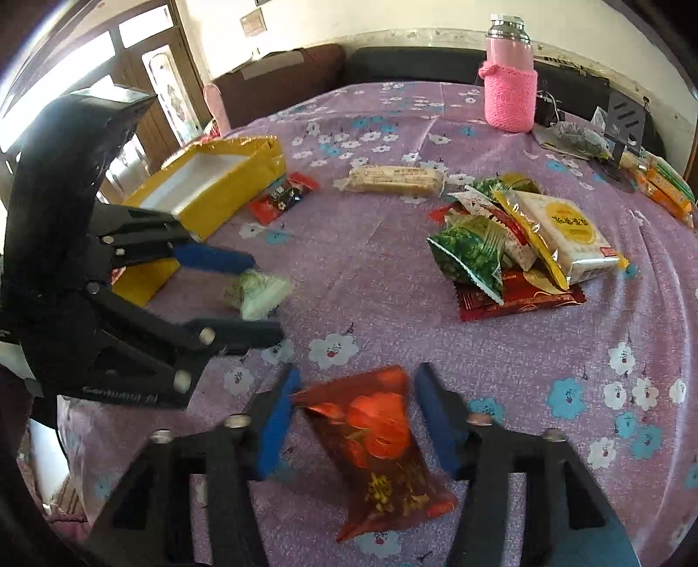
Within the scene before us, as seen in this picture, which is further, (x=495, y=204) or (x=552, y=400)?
(x=495, y=204)

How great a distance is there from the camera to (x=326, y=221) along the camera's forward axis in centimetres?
20.5

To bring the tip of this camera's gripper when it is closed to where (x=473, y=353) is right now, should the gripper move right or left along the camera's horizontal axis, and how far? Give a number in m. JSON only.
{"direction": "right", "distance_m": 0.059}

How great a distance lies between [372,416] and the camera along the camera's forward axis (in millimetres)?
90

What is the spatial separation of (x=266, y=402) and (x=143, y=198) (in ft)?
1.368

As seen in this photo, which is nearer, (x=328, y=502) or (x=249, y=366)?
(x=328, y=502)

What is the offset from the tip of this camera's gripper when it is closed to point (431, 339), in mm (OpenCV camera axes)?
(39, -16, 7)

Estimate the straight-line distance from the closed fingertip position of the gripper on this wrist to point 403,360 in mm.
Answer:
24

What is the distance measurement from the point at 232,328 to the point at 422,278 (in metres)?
0.110

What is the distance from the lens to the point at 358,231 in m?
0.193

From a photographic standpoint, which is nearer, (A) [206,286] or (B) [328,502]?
(B) [328,502]

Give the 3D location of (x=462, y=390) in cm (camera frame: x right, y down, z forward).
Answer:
(5.1, 4.3, 11.7)

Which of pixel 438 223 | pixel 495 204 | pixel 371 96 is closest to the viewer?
pixel 495 204

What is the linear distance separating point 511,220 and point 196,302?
229mm

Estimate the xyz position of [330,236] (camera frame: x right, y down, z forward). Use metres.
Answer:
(-0.019, -0.048, 0.195)

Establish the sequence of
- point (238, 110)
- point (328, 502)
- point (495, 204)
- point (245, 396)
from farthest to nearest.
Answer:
point (238, 110), point (495, 204), point (245, 396), point (328, 502)

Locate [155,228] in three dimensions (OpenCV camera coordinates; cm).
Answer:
(-13.0, -4.7, 13.4)

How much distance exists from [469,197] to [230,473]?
0.196 metres

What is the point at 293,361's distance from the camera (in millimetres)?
141

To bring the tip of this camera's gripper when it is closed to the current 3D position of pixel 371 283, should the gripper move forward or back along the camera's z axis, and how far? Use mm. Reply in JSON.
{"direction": "forward", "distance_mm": 34}

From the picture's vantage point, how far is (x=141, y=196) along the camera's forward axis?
11.58 inches

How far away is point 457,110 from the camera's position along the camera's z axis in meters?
0.348

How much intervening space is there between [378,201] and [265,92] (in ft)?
4.682

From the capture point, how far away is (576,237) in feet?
0.407

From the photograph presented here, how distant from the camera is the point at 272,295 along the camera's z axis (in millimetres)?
142

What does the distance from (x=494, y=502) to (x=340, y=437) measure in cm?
5.9

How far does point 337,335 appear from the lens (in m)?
0.147
